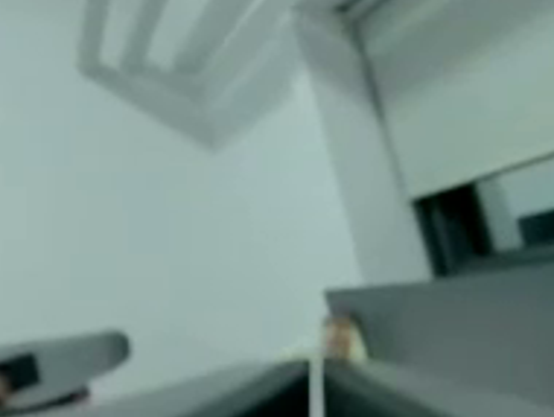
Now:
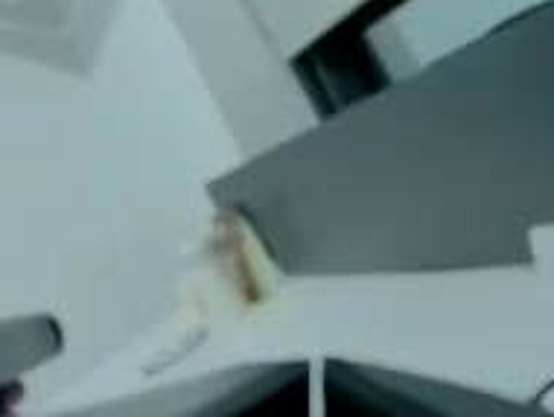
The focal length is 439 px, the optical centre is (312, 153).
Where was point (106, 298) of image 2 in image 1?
[180, 355]
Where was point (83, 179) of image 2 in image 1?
[188, 243]
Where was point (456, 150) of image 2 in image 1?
out of view
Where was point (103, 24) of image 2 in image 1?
[249, 120]
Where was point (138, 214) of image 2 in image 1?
[228, 287]
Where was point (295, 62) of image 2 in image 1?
[417, 204]
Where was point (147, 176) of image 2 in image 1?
[245, 256]
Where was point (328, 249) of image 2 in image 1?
[425, 370]
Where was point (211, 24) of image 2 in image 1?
[355, 155]
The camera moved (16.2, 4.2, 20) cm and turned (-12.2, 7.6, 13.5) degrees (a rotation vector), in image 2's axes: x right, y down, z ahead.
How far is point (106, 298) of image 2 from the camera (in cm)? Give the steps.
Match in image 1: (180, 355)
Lens distortion: too large to triangulate
Estimated depth: about 139.5 cm
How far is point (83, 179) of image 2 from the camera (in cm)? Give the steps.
Match in image 1: (188, 243)
Lens distortion: too large to triangulate
Estimated depth: about 145.9 cm
